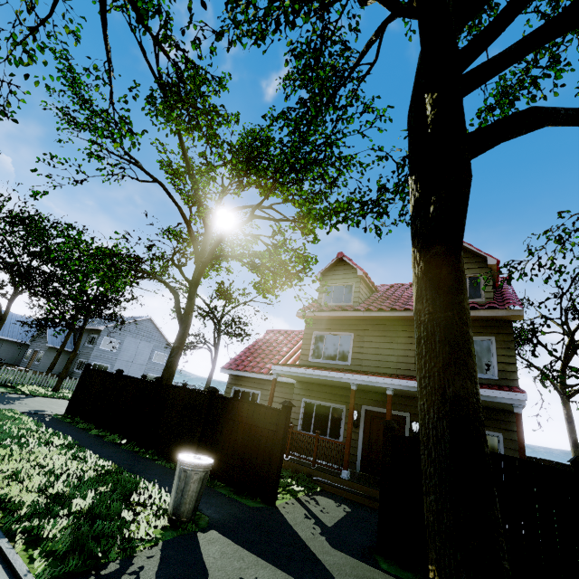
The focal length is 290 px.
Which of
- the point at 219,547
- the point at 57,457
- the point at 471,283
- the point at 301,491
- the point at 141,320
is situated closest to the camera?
the point at 219,547

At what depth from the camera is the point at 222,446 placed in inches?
313

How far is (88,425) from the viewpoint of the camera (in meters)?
11.1

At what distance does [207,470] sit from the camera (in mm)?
5301

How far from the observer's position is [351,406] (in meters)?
9.57

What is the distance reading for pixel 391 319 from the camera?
11953 mm

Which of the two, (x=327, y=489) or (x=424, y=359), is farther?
(x=327, y=489)

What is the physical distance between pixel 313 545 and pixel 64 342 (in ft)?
93.5

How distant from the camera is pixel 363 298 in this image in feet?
44.6

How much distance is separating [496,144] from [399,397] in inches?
353

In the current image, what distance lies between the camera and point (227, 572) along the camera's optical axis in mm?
3912

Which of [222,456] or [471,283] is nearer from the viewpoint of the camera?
[222,456]

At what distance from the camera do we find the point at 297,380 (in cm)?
1288

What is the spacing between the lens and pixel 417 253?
333cm

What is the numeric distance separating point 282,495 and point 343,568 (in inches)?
124

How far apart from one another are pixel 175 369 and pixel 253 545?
11.6 m

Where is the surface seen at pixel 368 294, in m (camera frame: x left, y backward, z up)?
(-3.91, -14.29, -0.25)

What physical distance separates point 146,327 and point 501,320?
3940 centimetres

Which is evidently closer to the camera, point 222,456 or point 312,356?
point 222,456

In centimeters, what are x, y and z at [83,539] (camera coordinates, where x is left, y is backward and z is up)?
(292, -411, -355)

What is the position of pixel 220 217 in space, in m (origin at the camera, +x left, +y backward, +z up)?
(4.29, -17.94, 4.46)

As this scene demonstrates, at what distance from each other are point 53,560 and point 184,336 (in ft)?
40.8

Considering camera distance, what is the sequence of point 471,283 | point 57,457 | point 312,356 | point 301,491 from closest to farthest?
point 57,457, point 301,491, point 471,283, point 312,356
